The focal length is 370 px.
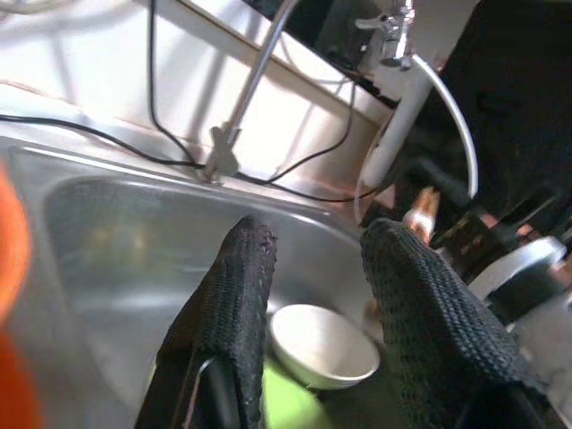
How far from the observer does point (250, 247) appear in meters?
0.085

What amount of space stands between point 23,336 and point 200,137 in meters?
0.433

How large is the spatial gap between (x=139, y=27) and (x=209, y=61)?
10.3cm

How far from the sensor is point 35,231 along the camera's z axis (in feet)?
0.828

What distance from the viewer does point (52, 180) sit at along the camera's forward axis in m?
0.325

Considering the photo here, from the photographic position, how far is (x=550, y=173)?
0.517m

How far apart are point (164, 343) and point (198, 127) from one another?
0.528m

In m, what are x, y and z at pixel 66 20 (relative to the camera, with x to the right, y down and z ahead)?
(-0.243, -0.216, 0.392)

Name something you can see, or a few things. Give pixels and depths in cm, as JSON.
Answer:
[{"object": "white bowl", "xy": [322, 343], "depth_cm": 57.0}]

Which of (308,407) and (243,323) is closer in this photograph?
(243,323)

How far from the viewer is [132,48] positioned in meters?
0.444

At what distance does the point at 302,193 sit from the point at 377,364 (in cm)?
36.0

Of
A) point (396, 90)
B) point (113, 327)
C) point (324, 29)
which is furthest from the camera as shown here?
point (396, 90)

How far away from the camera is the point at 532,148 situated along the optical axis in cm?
53.3

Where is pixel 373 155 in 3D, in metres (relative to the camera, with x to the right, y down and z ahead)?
(0.173, -0.124, 0.727)

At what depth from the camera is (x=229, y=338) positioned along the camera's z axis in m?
0.061

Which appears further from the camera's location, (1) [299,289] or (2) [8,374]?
(1) [299,289]

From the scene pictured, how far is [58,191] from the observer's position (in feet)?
1.060
